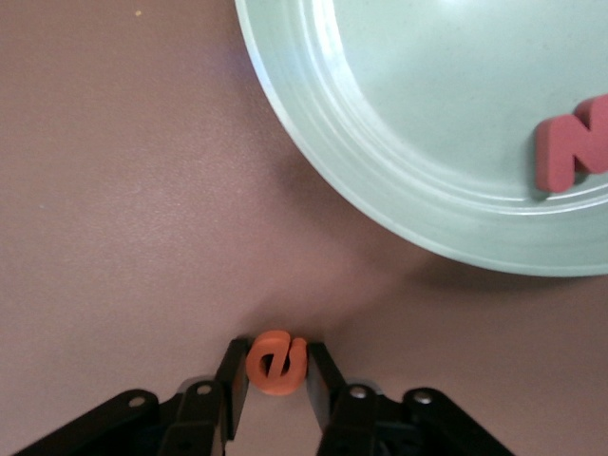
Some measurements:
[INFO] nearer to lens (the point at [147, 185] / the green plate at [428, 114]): The green plate at [428, 114].
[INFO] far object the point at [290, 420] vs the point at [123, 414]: The point at [290, 420].
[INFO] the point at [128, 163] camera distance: 14.9 centimetres.
